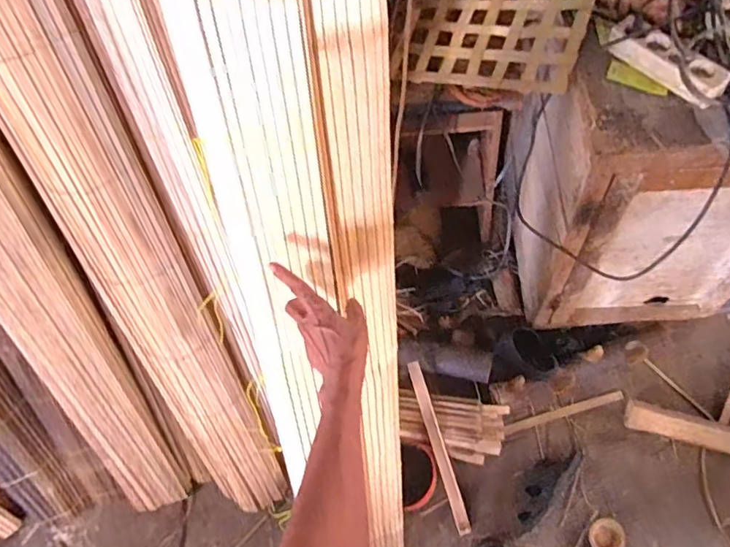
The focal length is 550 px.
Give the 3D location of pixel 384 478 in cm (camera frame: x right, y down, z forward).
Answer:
(4.6, 40.2, 106.9)

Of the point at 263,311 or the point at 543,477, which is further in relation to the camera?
the point at 543,477

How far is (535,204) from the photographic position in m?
1.235

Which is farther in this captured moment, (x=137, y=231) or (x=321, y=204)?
(x=137, y=231)

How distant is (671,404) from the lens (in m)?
1.349

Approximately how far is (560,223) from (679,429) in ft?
2.162

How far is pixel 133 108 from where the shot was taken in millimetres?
839

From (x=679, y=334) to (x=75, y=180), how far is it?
54.77 inches

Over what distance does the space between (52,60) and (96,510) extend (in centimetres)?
110.2

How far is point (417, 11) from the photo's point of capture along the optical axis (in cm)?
104.1

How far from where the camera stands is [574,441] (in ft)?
4.319

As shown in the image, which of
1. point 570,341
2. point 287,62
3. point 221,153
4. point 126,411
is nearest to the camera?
point 287,62

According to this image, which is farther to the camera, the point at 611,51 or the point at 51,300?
the point at 51,300

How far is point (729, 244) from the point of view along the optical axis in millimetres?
1012

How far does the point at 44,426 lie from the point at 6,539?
0.399m

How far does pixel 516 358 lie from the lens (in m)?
1.368

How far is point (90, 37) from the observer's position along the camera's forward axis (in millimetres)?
771

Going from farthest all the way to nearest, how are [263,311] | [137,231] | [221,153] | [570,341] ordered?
[570,341] > [137,231] > [263,311] > [221,153]

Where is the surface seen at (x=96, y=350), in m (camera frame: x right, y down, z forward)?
(-0.480, 0.144, 1.093)

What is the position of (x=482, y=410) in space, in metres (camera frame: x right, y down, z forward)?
(0.299, 0.343, 1.325)

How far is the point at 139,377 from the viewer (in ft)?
3.892

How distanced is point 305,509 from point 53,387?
871mm

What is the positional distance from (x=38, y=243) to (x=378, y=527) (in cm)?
80.8
